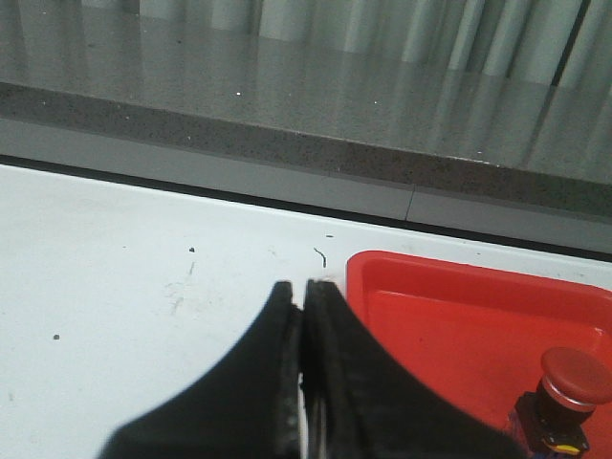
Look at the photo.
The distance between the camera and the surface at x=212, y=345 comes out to 13.4 inches.
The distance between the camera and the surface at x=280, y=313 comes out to 4.1 inches.
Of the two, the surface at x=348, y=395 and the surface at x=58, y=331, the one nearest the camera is the surface at x=348, y=395.
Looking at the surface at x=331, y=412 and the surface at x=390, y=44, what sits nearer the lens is the surface at x=331, y=412.
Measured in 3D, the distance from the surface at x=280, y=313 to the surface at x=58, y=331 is 11.4 inches.
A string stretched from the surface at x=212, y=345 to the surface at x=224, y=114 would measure 10.8 inches.
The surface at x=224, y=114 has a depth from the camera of 20.5 inches.
